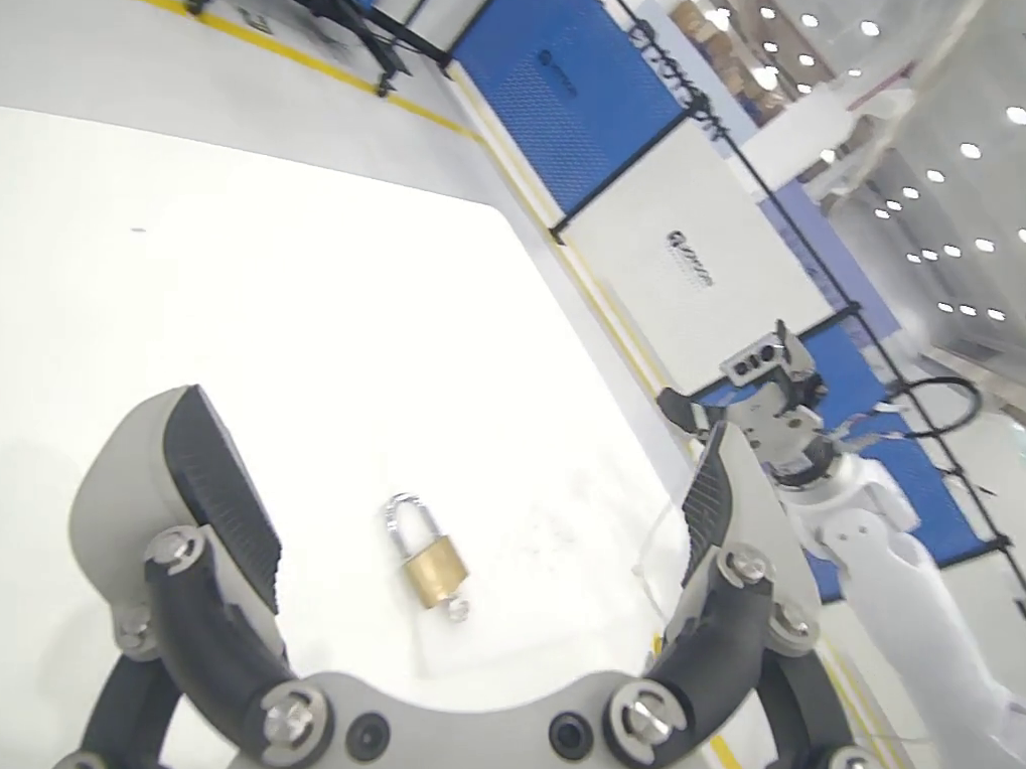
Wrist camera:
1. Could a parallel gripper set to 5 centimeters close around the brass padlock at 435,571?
yes
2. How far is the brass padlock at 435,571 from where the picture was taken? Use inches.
about 12.8 inches
